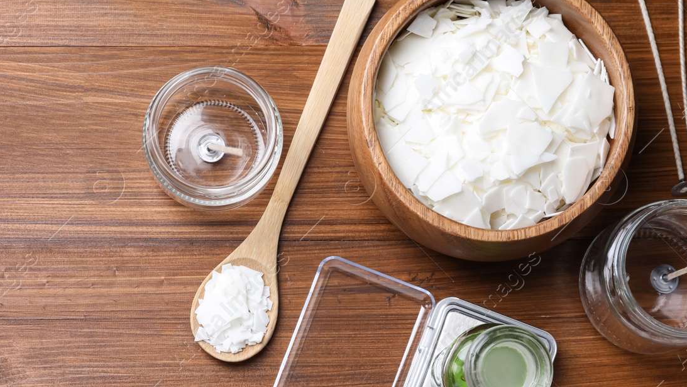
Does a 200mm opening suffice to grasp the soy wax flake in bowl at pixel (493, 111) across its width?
Yes.

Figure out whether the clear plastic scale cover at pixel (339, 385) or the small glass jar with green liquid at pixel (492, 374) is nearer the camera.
The small glass jar with green liquid.

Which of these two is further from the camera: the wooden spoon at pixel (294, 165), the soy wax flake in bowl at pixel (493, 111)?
The wooden spoon.

